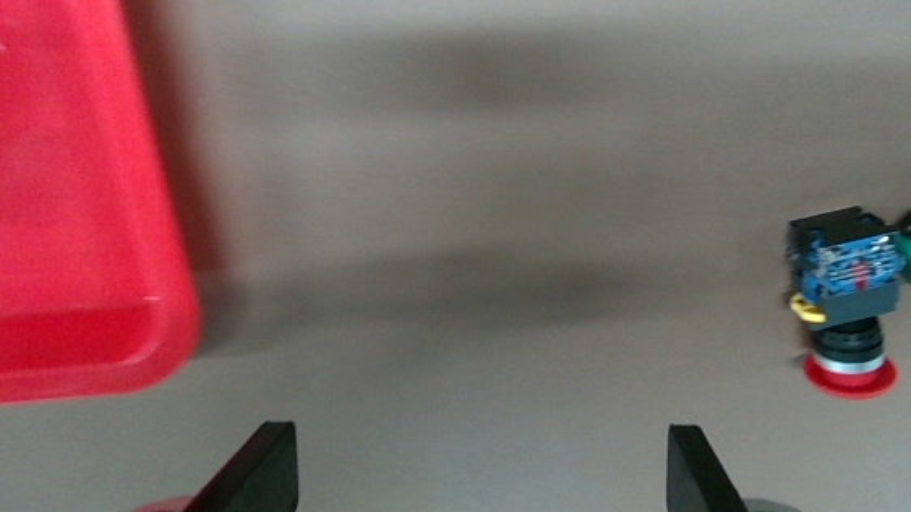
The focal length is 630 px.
How distant is the red tray at (99, 307) from the gripper fingertips?
~190 millimetres
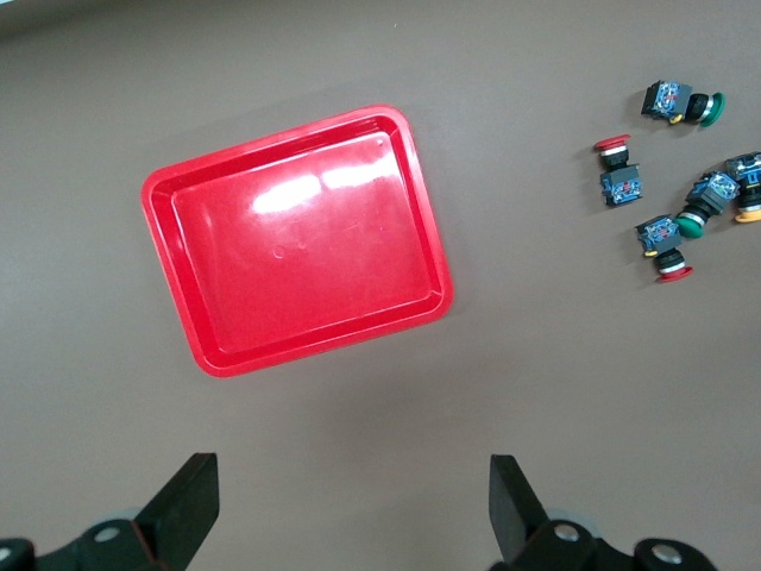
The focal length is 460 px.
How distant is the red tray at (297, 240) from the gripper fingertips?
~442 millimetres
